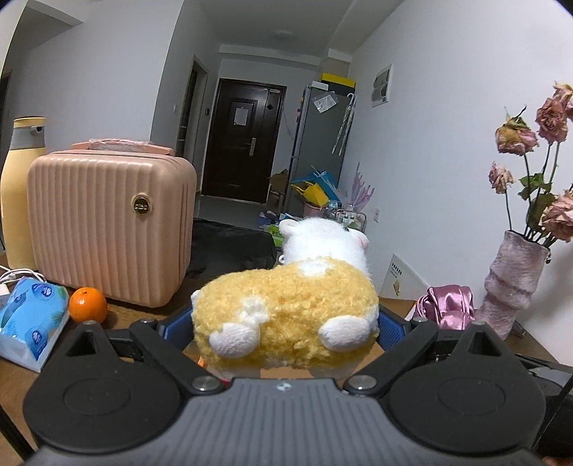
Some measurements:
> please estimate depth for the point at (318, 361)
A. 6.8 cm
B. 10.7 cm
B
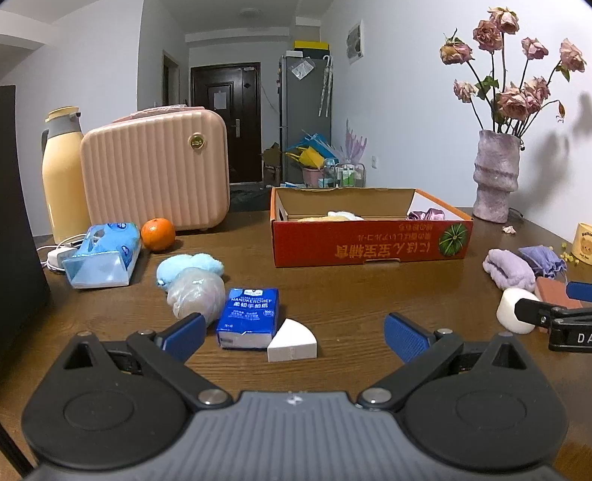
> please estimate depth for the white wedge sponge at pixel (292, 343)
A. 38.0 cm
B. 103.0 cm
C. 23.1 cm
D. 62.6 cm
C
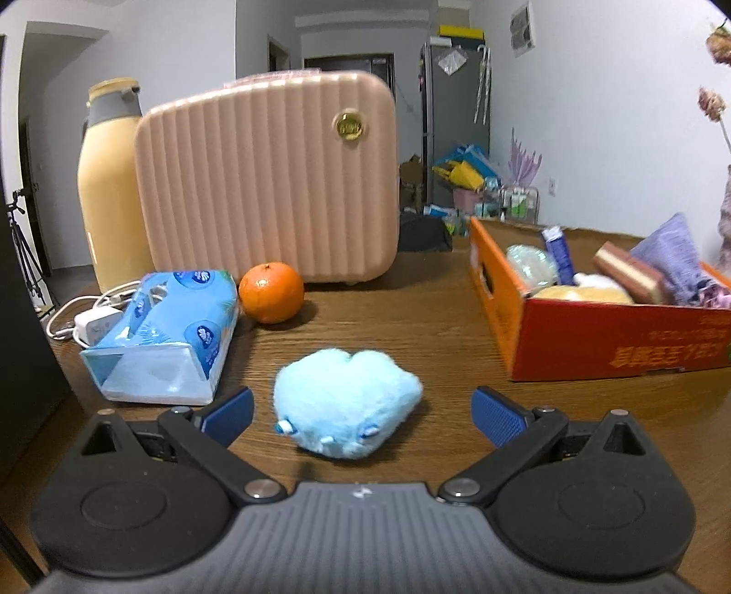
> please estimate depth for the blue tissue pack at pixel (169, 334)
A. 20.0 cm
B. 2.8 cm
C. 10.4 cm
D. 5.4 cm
A
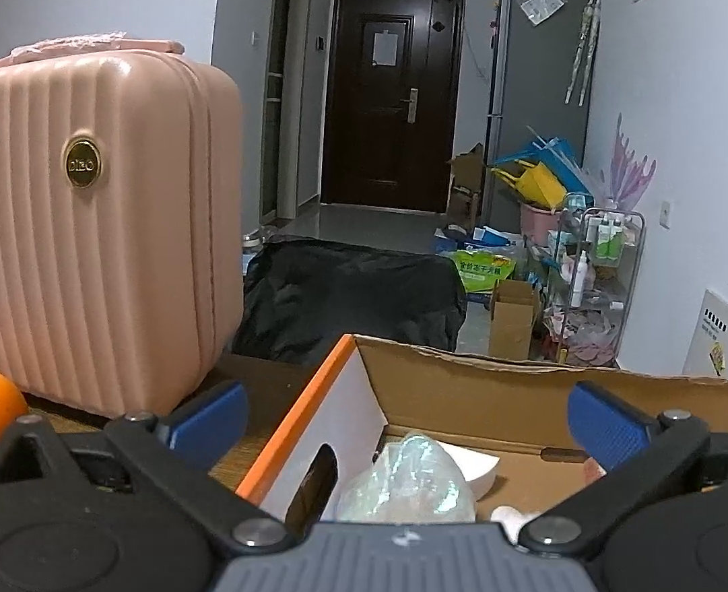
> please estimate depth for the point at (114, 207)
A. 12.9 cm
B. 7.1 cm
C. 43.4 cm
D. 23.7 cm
D
